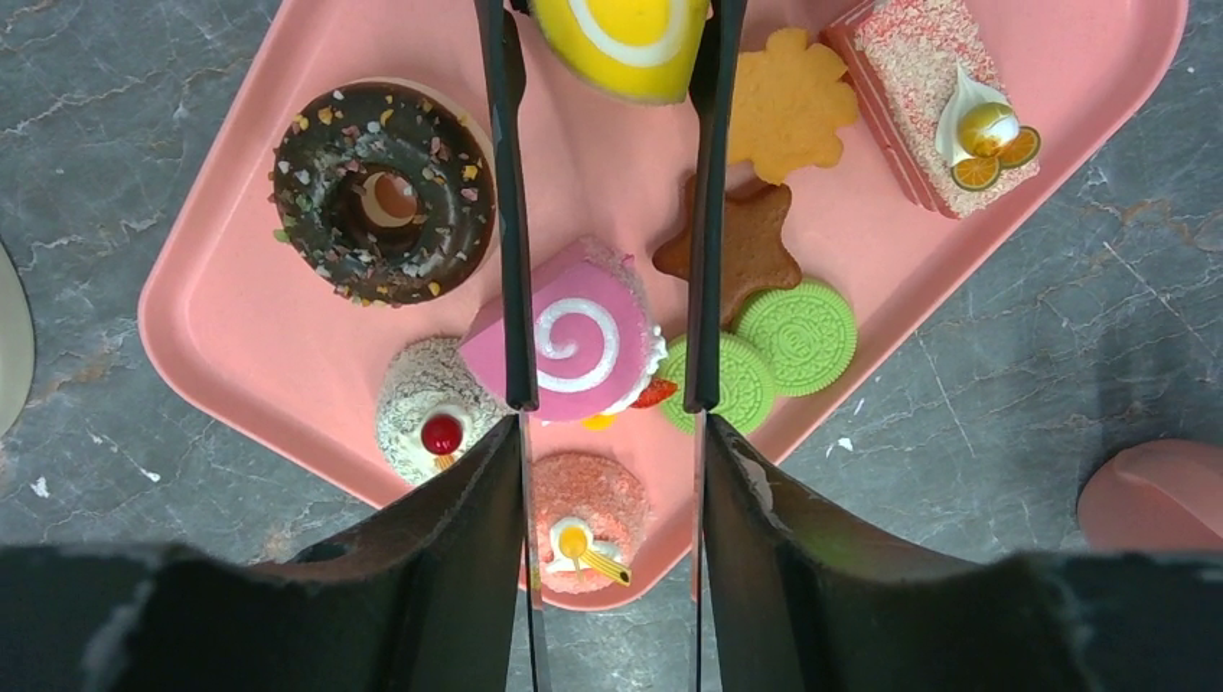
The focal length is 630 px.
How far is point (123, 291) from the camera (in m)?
0.224
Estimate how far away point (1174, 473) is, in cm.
19.4
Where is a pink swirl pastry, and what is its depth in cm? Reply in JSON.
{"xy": [600, 346], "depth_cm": 19.4}
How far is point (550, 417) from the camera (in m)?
0.206
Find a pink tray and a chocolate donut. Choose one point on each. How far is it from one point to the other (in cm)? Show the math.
Pink tray: pixel (273, 353), depth ≈ 23.1 cm
Chocolate donut: pixel (384, 193), depth ≈ 19.5 cm
Offset across the image ≈ 7.5 cm
Depth offset = 23.1 - 19.5 = 3.6 cm
Total distance = sqrt(offset across the image^2 + depth offset^2) = sqrt(7.5^2 + 3.6^2) = 8.3 cm
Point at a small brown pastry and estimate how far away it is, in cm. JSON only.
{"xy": [757, 263], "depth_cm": 20.7}
